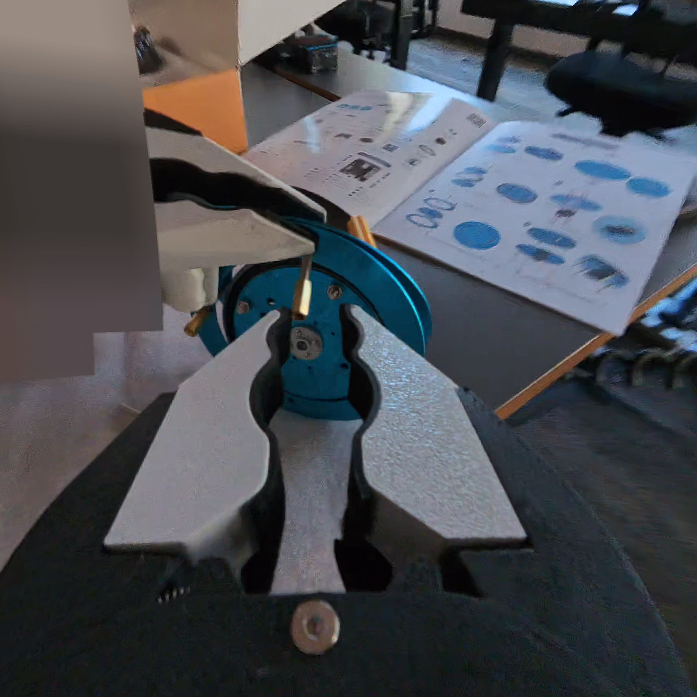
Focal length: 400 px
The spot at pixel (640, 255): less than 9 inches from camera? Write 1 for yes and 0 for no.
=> 0
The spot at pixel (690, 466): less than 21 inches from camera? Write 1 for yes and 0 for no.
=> 0
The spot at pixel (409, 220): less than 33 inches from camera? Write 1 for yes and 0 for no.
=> 1
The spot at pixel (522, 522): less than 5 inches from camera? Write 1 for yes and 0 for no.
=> 1
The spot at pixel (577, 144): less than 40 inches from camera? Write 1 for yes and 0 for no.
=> 1
